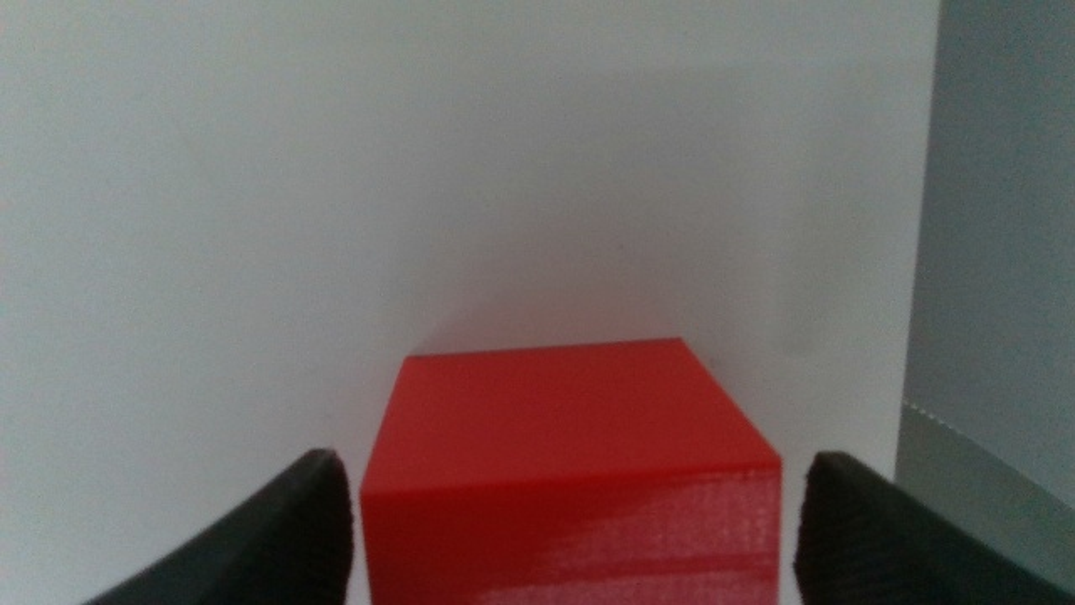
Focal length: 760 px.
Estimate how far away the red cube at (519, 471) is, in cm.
9.5
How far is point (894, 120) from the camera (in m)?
0.138
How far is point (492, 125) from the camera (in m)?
0.133
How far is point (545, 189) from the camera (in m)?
0.136
